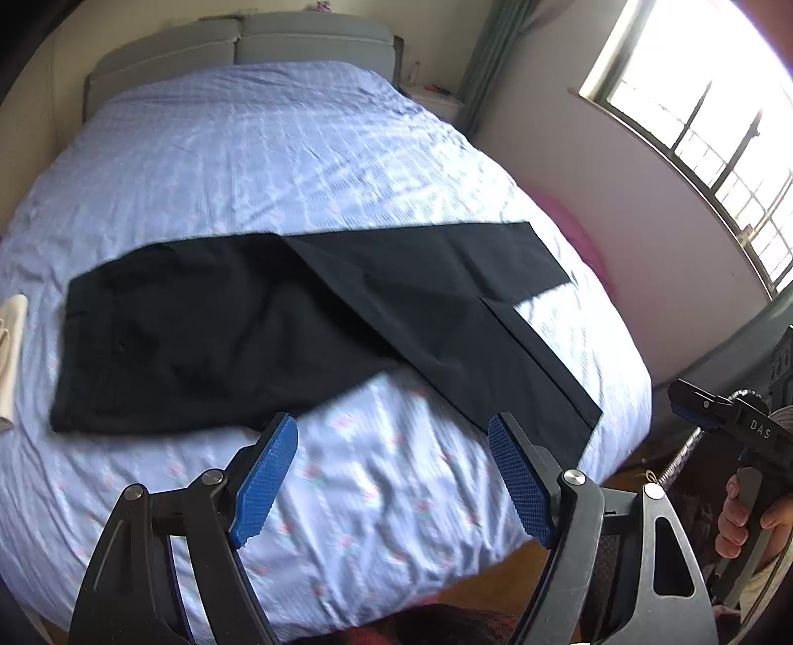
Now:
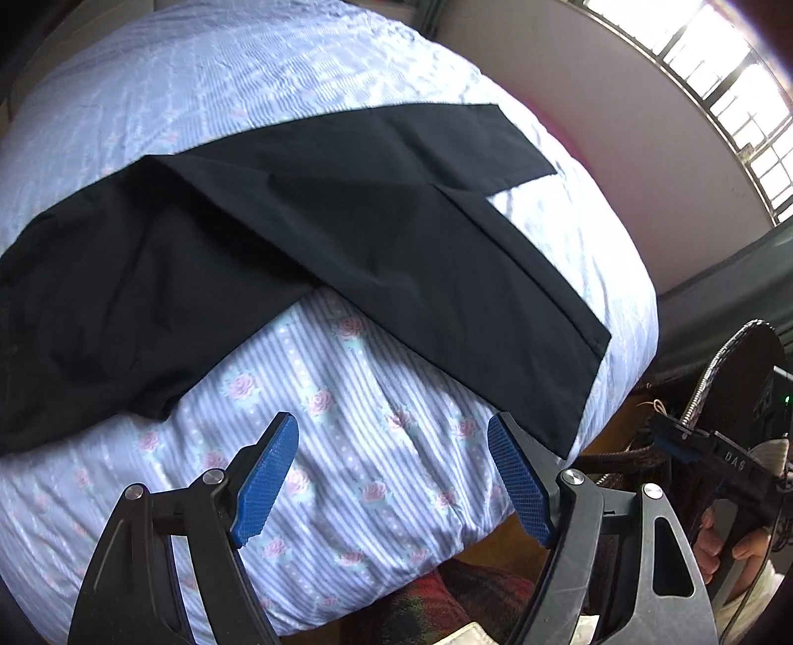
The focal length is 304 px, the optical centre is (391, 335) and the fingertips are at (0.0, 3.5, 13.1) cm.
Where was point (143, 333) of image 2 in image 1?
[266, 370]
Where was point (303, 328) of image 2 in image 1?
[387, 389]
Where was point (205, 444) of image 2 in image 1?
[309, 458]
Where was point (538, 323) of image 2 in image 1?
[545, 401]
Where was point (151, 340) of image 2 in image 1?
[273, 377]
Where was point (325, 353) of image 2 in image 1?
[401, 407]
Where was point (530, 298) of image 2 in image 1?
[540, 384]
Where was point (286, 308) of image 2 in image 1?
[376, 373]
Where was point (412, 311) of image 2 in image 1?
[460, 386]
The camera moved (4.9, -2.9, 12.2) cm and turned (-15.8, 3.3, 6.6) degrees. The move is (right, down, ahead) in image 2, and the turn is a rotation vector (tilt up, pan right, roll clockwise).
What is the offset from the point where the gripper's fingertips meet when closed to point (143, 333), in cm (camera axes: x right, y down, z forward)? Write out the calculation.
Same point in image 1: (266, 370)
Lens distortion: too large to triangulate
Estimated depth ≈ 18.7 cm
Right of the camera ≈ -20.3 cm
Down from the camera ≈ -0.2 cm
From the fingertips = (right, down, depth) - fingertips = (-20.3, -0.2, 18.7) - (0.0, 3.5, 13.1) = (-20.3, -3.7, 5.6) cm
Between the fingers? no
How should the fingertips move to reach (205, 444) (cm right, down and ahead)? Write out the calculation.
Same point in image 1: (309, 458)
Lens distortion: too large to triangulate
Estimated depth ≈ 19.3 cm
Right of the camera ≈ -14.5 cm
Down from the camera ≈ 8.4 cm
From the fingertips = (right, down, depth) - fingertips = (-14.5, 8.4, 19.3) - (0.0, 3.5, 13.1) = (-14.5, 4.9, 6.2) cm
Between the fingers? no
